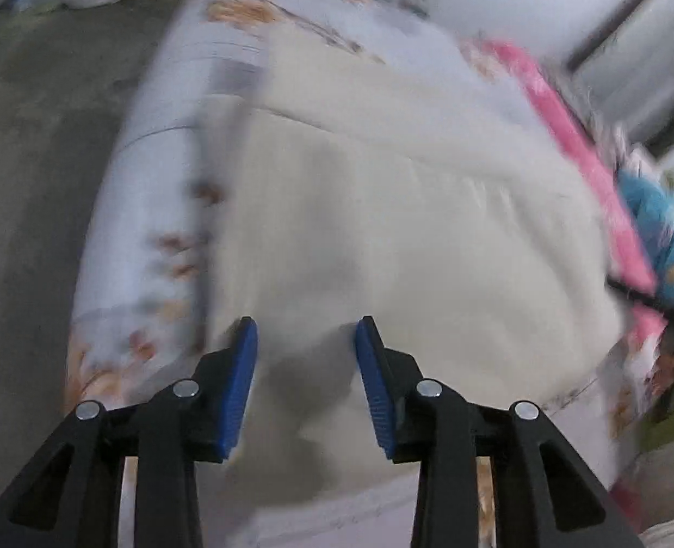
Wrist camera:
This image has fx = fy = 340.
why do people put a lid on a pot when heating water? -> a lid keeps the heat in so the water boils sooner.
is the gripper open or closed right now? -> it's open, with a gap between its two fingers.
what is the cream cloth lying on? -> it's lying on a pale surface with a floral pattern.
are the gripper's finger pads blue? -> yes, both pads are blue.
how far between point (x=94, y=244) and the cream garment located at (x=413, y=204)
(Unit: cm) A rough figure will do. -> About 16 centimeters.
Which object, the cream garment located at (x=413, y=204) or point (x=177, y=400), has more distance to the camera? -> The cream garment located at (x=413, y=204).
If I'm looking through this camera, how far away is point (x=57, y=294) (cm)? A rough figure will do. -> About 45 centimeters.
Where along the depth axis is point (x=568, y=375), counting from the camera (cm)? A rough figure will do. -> About 18 centimeters.
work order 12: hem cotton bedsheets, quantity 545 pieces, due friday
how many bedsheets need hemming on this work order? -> 545 pieces
